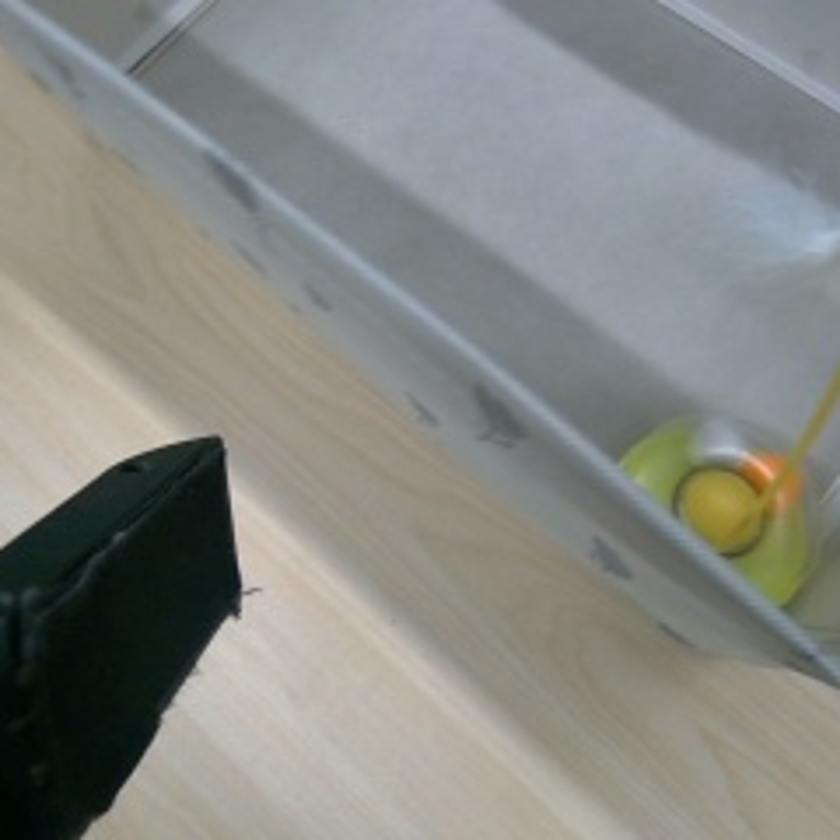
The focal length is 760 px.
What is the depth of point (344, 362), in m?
0.390
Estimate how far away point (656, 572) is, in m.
0.207
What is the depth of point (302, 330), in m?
0.397
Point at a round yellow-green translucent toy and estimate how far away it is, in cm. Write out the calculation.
Position in the image: (698, 467)
Edges: (663, 428), (814, 558)
Size in the image = sqrt((814 - 663)^2 + (558 - 428)^2) = 199 px
Actual size: about 8.5 cm
Depth = focal length * actual size / size in the image = 760 * 8.5 / 199 = 32.5 cm
